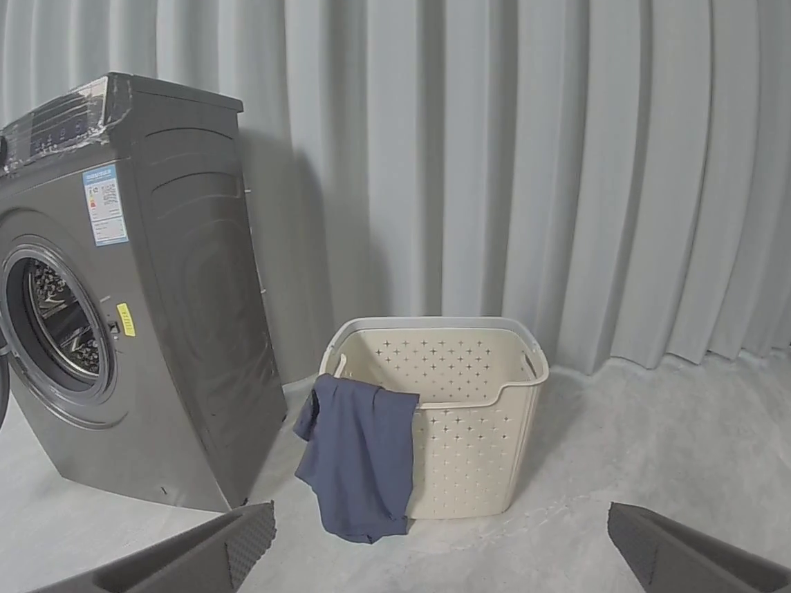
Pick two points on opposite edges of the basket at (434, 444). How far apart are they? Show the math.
True size: about 42.2 cm
Opposite edges: (434, 317), (434, 518)
Size in the image = 518 - 317 = 201 px
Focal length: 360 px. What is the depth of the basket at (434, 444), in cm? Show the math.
Distance from the camera = focal length * true size / size in the image = 360 * 42.2 / 201 = 75.6 cm
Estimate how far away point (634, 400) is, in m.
1.060
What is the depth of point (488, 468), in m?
0.631
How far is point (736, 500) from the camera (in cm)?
66.3
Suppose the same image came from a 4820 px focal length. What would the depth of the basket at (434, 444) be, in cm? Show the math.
Distance from the camera = focal length * true size / size in the image = 4820 * 42.2 / 201 = 1012.0 cm
